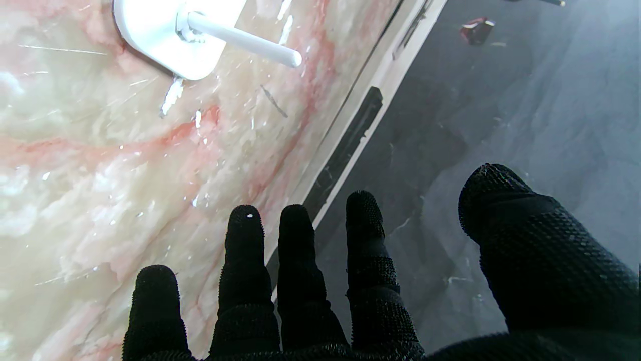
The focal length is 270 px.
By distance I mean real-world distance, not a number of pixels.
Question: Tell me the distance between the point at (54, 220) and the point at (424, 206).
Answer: It's about 51.8 centimeters.

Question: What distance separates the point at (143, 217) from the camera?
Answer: I'd estimate 25.4 centimeters.

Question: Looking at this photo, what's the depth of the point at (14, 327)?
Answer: I'd estimate 19.1 centimeters.

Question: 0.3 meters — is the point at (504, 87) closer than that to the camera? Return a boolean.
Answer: false

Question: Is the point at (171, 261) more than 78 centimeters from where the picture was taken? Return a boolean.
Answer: false

